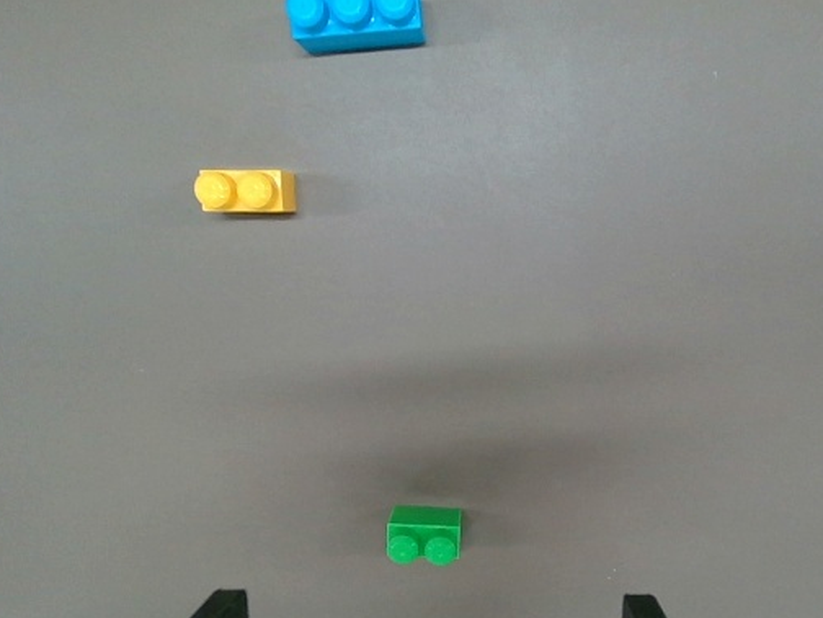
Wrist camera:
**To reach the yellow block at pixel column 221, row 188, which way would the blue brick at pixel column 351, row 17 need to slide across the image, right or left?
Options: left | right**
left

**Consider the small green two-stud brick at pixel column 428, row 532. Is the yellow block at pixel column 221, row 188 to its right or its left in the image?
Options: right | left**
left

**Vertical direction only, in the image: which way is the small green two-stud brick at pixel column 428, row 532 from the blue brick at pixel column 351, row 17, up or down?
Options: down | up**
down

